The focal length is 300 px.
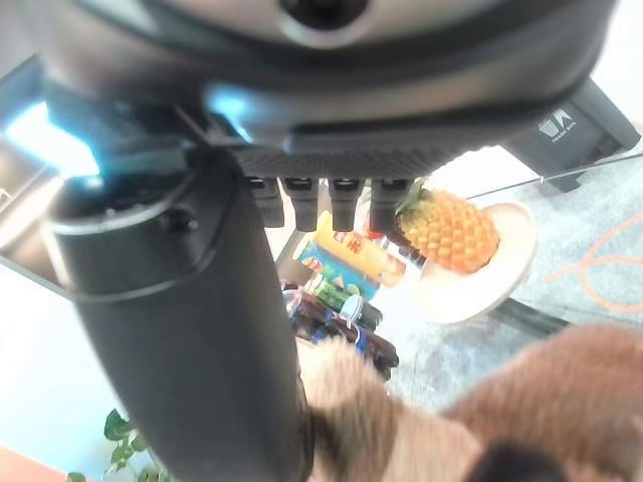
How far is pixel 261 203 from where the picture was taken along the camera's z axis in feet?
0.41

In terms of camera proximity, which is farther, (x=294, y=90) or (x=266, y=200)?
(x=266, y=200)

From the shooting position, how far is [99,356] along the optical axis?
0.06 m

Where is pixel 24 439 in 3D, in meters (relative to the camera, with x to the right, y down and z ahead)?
(-1.072, 0.681, 1.063)

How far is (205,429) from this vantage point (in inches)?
2.80

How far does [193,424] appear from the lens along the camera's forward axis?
7.0 centimetres

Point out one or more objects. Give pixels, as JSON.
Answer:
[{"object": "plate", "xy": [501, 276]}, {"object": "pineapple", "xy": [450, 227]}]

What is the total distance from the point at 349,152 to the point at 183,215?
0.03 metres

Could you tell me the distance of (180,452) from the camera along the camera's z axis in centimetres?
7.3

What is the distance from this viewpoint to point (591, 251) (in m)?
0.31

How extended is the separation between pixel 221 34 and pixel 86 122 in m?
0.03

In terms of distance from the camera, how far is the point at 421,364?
430 mm

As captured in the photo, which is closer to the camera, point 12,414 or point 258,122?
point 258,122

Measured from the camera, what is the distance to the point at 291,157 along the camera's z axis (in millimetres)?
66

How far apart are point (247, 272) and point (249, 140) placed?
2.8 cm

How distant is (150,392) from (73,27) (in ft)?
0.21

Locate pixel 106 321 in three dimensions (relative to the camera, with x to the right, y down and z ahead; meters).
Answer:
(-0.041, 0.013, 0.058)
